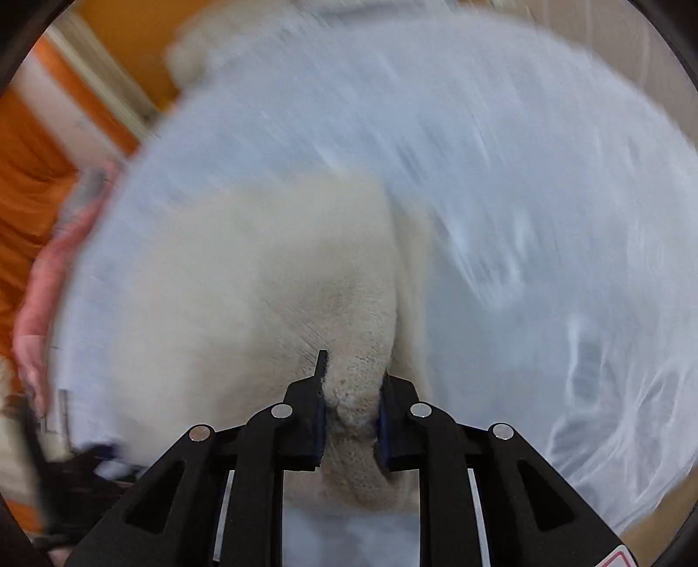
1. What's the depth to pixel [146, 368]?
0.309 m
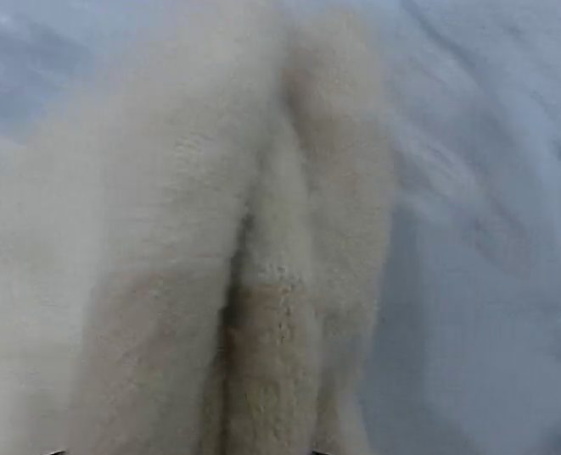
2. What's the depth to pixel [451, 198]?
0.175 m
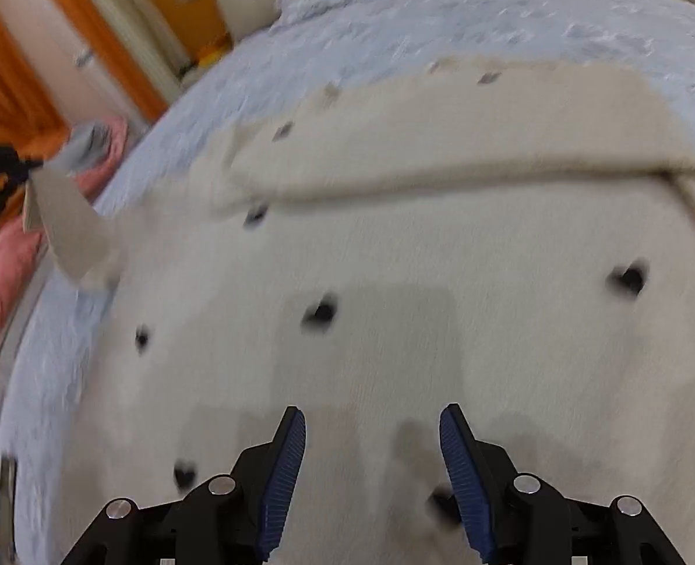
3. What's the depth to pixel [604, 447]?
0.105 m
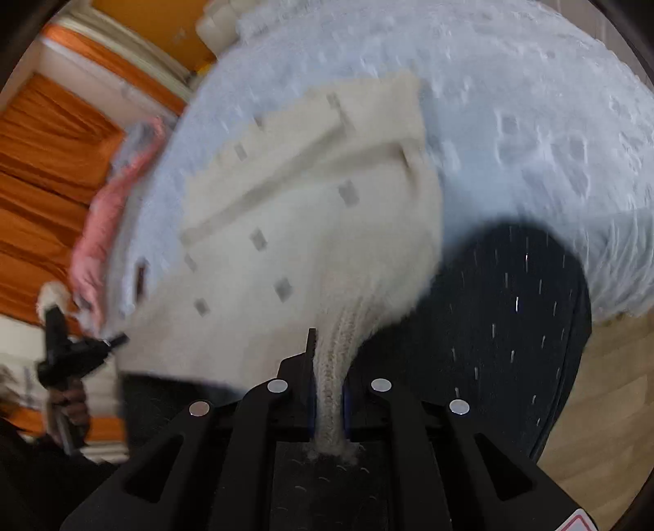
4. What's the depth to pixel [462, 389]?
0.179 m
